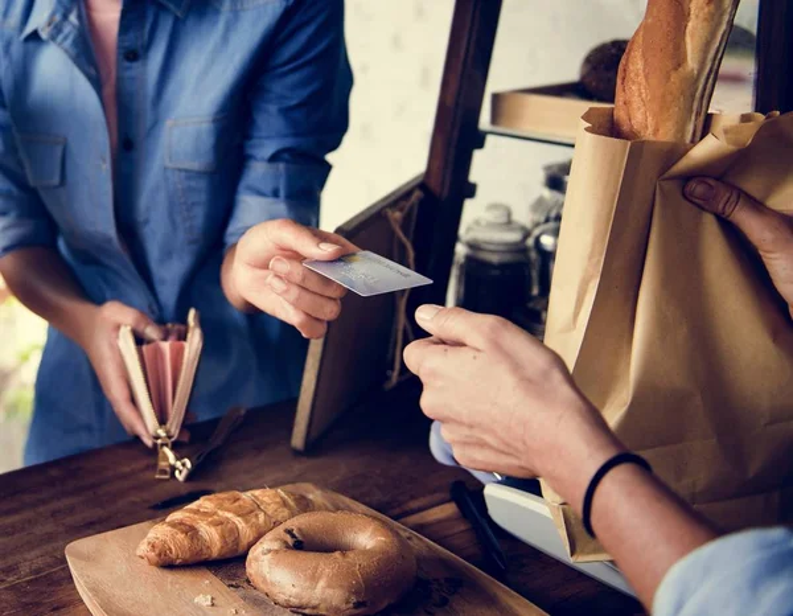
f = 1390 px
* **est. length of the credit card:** 10.3 cm
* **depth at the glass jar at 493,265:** 146.6 cm
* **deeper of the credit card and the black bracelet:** the credit card
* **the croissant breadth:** 5.0 cm
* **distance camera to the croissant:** 107.1 cm
